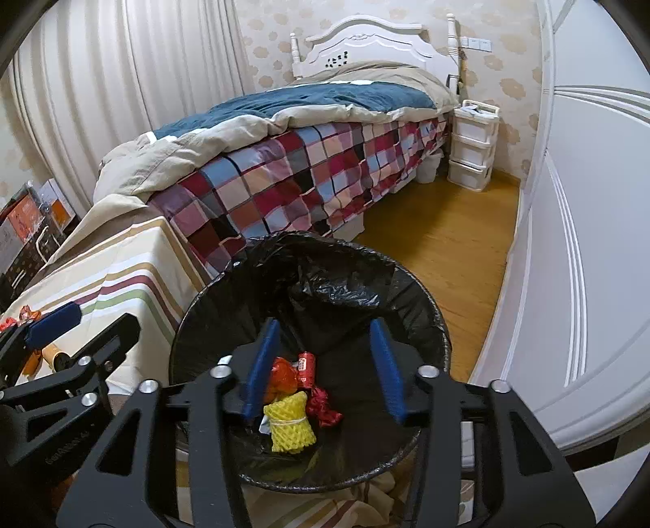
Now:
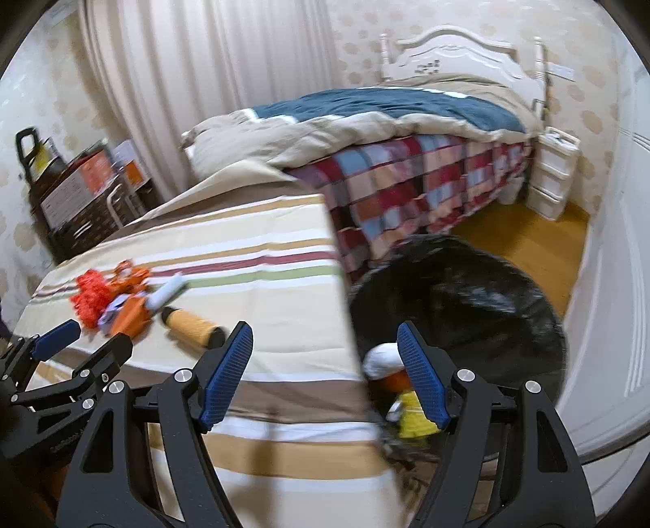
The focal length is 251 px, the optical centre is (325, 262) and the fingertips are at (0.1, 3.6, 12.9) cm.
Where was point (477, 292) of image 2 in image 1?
[338, 286]
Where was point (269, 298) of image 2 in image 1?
[97, 325]
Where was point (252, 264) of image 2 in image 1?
[95, 295]
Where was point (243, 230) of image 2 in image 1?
[100, 263]
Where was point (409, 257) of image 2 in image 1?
[250, 262]
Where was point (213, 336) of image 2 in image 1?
[55, 364]
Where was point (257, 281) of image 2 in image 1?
[93, 311]
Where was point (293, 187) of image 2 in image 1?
[144, 213]
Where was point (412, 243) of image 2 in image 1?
[251, 246]
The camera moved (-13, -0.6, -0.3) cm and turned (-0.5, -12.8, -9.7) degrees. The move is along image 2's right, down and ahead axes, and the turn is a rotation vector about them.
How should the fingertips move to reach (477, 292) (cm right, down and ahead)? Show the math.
Match in image 1: (338, 286)
Lens distortion: too large to triangulate
Depth by eye ≈ 29.6 cm
Right of the camera ≈ 20.7 cm
Down from the camera ≈ 4.1 cm
Offset = (right, down, depth) - fingertips = (20.7, 4.1, 29.6) - (0.1, 3.6, 12.9) = (20.6, 0.5, 16.7) cm
If I closed now, would that point be between the fingertips? no
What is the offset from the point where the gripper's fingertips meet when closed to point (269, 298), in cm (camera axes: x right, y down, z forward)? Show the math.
Match in image 1: (97, 325)
Lens distortion: too large to triangulate
Depth by eye ≈ 19.7 cm
Right of the camera ≈ -4.6 cm
Down from the camera ≈ 2.9 cm
Offset = (right, down, depth) - fingertips = (-4.6, 2.9, 19.7) - (0.1, 3.6, 12.9) = (-4.7, -0.7, 6.8) cm
If I closed now, would that point be between the fingertips? no
